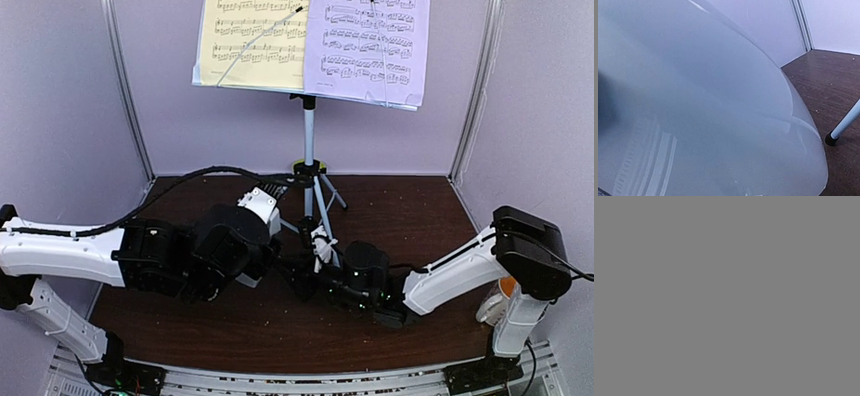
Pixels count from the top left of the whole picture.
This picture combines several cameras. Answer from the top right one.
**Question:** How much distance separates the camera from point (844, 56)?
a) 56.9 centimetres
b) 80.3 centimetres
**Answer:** a

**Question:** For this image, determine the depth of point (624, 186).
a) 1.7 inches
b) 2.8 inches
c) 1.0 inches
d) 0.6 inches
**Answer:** b

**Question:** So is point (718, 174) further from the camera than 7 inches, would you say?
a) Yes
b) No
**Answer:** b

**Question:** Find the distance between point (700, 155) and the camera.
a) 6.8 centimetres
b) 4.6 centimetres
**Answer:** a

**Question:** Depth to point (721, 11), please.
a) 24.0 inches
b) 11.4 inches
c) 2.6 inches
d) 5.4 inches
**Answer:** a

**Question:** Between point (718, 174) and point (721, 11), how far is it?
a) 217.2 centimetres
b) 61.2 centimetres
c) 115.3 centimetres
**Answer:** b

